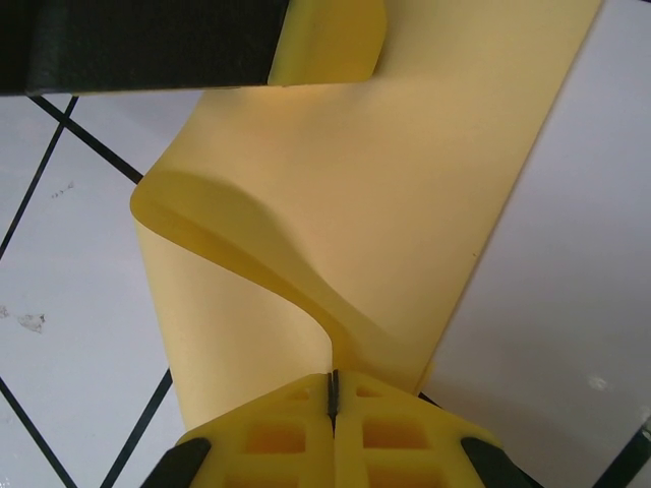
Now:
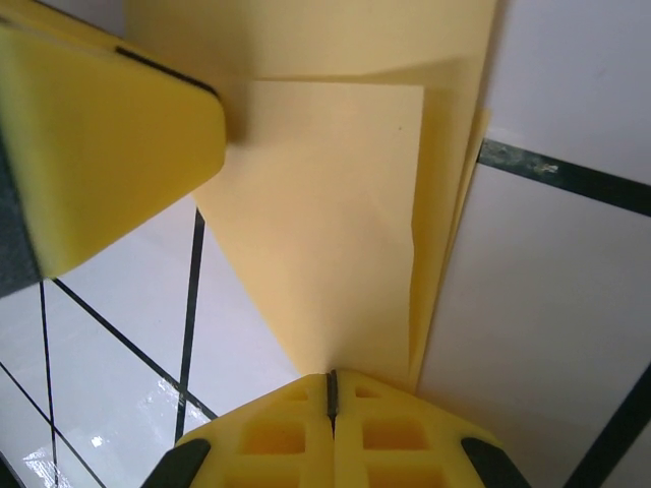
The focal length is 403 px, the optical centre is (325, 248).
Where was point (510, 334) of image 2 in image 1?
out of view
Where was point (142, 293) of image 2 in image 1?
[85, 401]
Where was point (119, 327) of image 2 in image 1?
[39, 425]
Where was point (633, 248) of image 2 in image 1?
out of view
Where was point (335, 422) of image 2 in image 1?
on the gripper
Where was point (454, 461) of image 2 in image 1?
on the gripper
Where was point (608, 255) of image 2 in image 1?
out of view
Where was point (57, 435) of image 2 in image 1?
out of view
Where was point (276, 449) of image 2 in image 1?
on the gripper
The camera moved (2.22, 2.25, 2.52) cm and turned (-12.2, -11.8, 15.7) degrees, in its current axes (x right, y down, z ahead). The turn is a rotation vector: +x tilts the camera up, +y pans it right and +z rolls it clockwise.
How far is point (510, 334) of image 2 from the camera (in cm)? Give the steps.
Match in image 1: out of view, so can't triangulate
Depth by eye ≈ 7.0 cm
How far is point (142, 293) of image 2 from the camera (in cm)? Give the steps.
Match in image 1: (85, 401)
Lens distortion: small
Without the rotation = (85, 401) rotated by (12.2, 11.8, -15.7) degrees = (228, 341)
Shift in x = 228 − 142 = 86 px
Pixels from centre = 228 − 325 = -97 px
Depth = (focal length × move right − pixels from centre × move ahead) ÷ shift = (403 × 2.22 − (-97) × 2.52) ÷ 86 = (894.66 − (-244.44)) ÷ 86 = 1139.1 ÷ 86 = 13.2 cm
